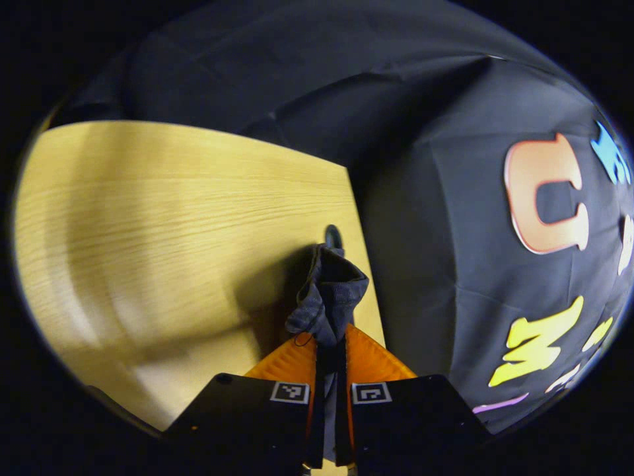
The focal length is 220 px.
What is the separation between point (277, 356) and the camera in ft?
0.30

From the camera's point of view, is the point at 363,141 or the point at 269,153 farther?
the point at 363,141

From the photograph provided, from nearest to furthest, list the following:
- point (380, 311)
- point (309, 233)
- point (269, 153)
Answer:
1. point (269, 153)
2. point (309, 233)
3. point (380, 311)

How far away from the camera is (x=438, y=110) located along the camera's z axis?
31.4 centimetres

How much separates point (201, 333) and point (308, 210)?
7.94 inches

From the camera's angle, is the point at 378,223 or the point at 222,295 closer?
the point at 222,295

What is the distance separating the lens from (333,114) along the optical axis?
0.43 m

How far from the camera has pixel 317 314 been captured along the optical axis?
11.6 centimetres

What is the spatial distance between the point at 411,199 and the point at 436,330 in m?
0.35

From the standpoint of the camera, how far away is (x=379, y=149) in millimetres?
408

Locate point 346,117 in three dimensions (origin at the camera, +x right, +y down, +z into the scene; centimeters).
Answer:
(6.2, -32.6, 42.3)

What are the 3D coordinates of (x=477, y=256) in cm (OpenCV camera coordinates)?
(32.3, 4.0, 33.5)

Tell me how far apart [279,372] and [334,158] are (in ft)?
1.60

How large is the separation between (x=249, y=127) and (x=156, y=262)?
0.51m

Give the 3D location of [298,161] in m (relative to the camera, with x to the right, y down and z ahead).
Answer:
(-0.026, -0.117, 0.269)

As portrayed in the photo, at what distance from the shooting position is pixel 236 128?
0.46 meters

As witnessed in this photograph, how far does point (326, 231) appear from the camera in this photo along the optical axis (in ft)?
0.97

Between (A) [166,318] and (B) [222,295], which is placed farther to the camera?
(B) [222,295]

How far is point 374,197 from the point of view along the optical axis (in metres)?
0.43

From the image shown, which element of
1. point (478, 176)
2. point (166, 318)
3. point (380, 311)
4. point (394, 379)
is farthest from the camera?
point (380, 311)

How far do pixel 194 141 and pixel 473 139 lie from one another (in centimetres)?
46.7

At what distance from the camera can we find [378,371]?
74mm

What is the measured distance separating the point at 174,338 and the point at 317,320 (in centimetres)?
9.1
